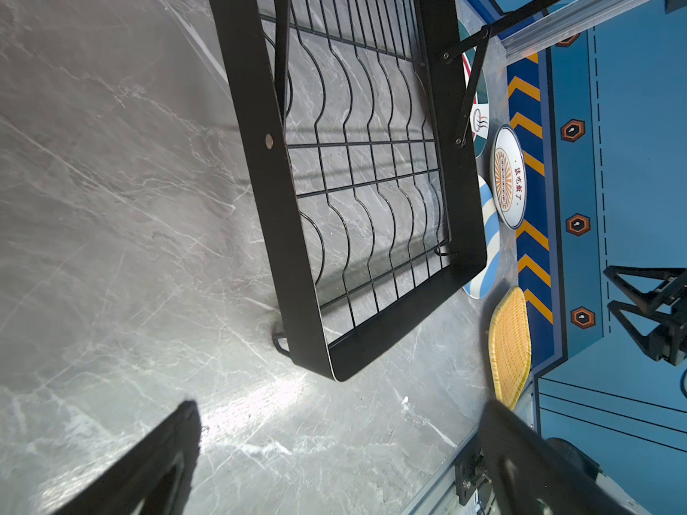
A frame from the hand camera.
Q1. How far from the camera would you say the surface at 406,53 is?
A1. Its depth is about 37.3 cm.

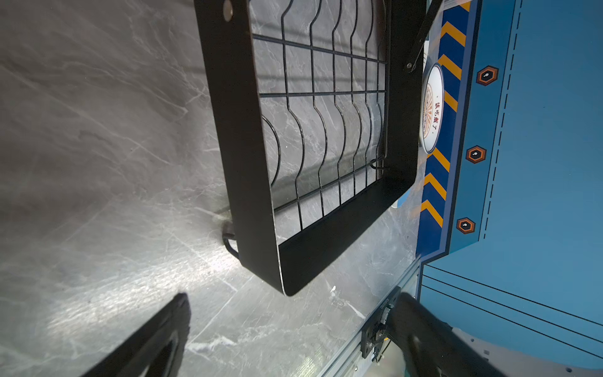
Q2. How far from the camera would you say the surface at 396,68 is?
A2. Its depth is about 29.8 cm.

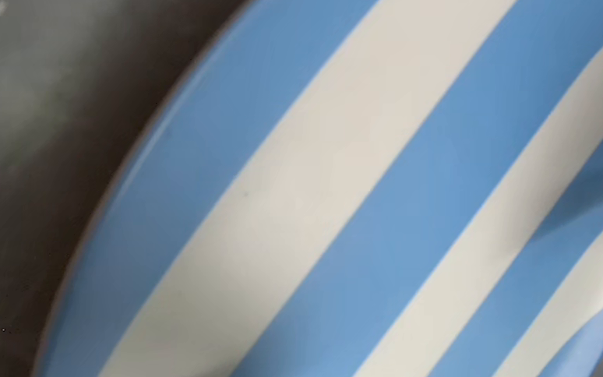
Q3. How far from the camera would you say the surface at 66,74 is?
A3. Its depth is about 6.9 cm.

